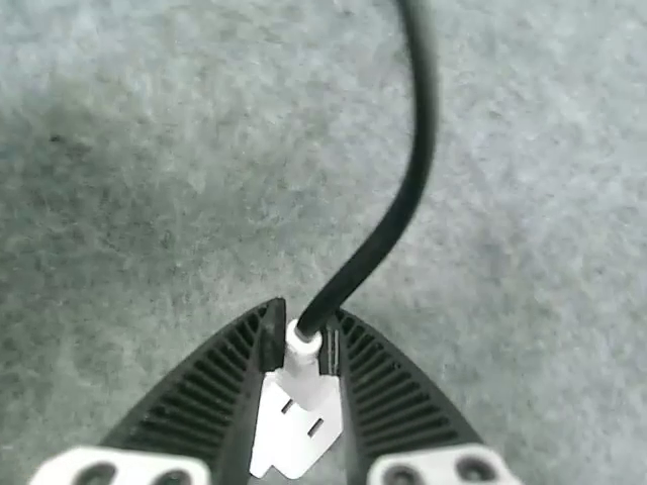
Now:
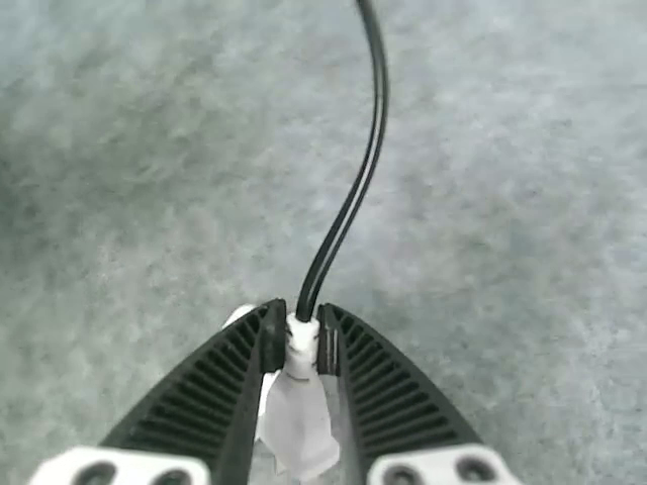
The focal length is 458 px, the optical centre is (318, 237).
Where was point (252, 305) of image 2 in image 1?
hidden
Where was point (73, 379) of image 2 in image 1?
hidden
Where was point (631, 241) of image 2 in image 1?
out of view
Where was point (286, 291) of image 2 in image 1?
hidden
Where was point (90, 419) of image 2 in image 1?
hidden
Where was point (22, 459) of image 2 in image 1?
hidden
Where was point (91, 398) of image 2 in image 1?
hidden
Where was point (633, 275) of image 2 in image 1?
out of view
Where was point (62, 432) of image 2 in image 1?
hidden
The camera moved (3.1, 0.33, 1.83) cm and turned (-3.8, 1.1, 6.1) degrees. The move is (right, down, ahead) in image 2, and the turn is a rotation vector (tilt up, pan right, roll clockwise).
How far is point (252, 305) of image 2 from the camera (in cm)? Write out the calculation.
Match in image 1: hidden, so can't triangulate
Depth ~ 17.2 cm
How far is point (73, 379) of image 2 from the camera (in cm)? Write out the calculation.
Match in image 1: hidden, so can't triangulate
Depth ~ 15.7 cm
